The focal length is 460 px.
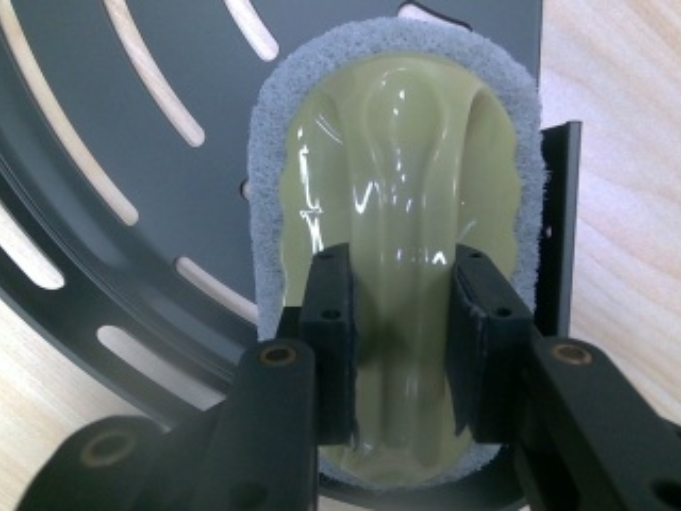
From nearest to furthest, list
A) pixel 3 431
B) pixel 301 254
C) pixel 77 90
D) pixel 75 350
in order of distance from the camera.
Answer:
pixel 301 254
pixel 75 350
pixel 77 90
pixel 3 431

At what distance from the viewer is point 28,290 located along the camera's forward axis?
156mm

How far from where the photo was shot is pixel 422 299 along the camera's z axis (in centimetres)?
9.0

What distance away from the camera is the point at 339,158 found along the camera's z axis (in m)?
0.096

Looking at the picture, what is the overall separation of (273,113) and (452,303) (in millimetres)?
57

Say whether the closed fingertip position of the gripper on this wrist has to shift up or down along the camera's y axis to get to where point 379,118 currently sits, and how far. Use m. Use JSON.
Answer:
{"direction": "up", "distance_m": 0.033}

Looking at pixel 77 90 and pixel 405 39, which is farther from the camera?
pixel 77 90

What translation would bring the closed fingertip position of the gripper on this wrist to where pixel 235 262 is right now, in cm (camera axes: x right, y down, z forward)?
(-5.2, -0.4, 6.6)

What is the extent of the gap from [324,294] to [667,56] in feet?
0.482

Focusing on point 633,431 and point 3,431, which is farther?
point 3,431

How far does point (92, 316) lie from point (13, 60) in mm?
98

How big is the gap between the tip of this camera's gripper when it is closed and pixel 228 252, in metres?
0.086

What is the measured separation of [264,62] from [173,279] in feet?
0.289

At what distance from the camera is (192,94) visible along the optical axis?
16.8 cm

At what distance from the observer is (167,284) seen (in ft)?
0.598

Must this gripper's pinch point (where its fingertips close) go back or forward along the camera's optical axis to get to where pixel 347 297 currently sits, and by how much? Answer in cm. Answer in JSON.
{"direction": "back", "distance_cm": 3.2}

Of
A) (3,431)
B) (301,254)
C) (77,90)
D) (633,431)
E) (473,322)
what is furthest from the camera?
(3,431)

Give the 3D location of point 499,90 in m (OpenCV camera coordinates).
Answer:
(0.034, -0.035, 0.097)

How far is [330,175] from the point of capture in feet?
0.319

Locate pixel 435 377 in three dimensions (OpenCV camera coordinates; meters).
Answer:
(0.019, 0.024, 0.092)

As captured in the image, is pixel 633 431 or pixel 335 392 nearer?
pixel 633 431

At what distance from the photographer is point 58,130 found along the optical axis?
17.6cm

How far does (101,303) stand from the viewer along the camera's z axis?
0.177m

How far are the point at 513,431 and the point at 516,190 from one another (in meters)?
0.049

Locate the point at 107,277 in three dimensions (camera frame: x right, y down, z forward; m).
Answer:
(-0.091, 0.009, 0.184)

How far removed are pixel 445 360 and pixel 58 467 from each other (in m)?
0.065

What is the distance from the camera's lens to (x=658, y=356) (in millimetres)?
167
